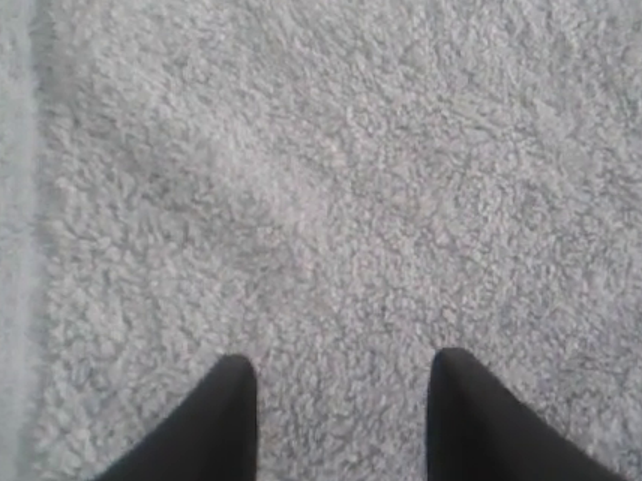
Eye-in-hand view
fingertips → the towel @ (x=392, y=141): 86 mm
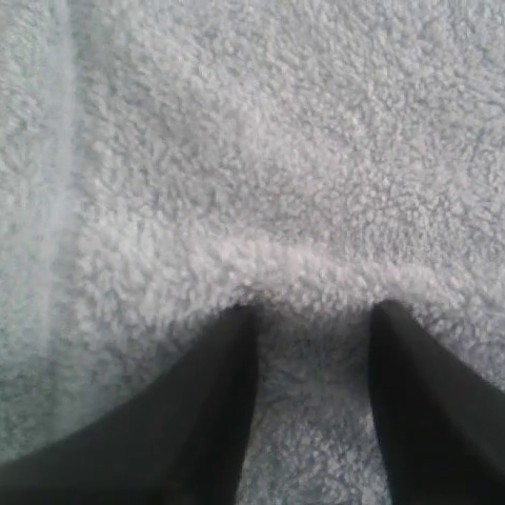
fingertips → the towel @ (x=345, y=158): 51 mm
